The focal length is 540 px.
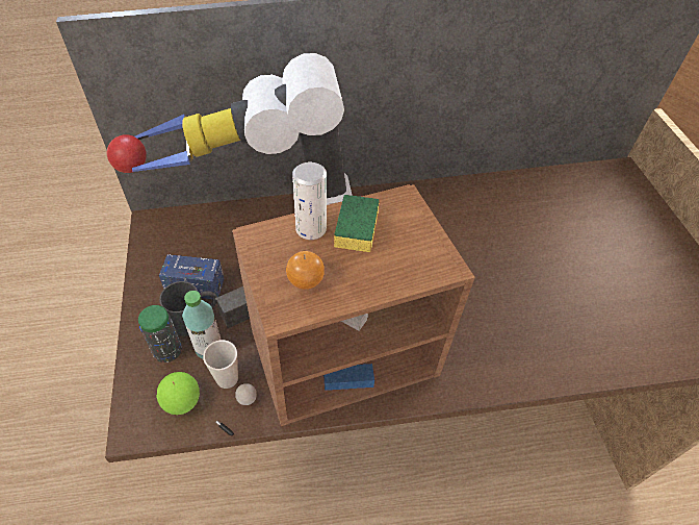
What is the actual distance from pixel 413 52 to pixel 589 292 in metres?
0.684

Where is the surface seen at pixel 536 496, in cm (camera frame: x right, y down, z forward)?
(59.6, 75.1, 179.5)

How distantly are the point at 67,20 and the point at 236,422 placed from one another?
0.872 m

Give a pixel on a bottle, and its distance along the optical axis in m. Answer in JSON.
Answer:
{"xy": [200, 322], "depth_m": 1.044}

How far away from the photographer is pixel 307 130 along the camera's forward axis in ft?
3.472

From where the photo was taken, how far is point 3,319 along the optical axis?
2.117 meters

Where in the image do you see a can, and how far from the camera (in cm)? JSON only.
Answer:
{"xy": [310, 200], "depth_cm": 84.8}

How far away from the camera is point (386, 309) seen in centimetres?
103.7

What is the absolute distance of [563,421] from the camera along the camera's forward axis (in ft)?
6.431

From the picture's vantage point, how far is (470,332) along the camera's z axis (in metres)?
1.221

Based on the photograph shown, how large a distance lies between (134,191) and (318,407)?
772 mm

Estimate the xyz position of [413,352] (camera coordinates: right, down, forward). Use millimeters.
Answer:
(134, 192, 1166)

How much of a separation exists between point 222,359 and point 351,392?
27.4cm

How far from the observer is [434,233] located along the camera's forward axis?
945mm

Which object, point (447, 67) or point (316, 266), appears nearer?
point (316, 266)

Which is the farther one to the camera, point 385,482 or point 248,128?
point 385,482

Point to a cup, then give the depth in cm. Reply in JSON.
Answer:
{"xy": [219, 359], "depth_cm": 110.5}

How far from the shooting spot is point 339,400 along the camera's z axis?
108.9cm

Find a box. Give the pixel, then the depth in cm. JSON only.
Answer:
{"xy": [192, 273], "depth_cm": 120.2}

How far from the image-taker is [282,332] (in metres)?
0.809

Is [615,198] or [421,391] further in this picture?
[615,198]
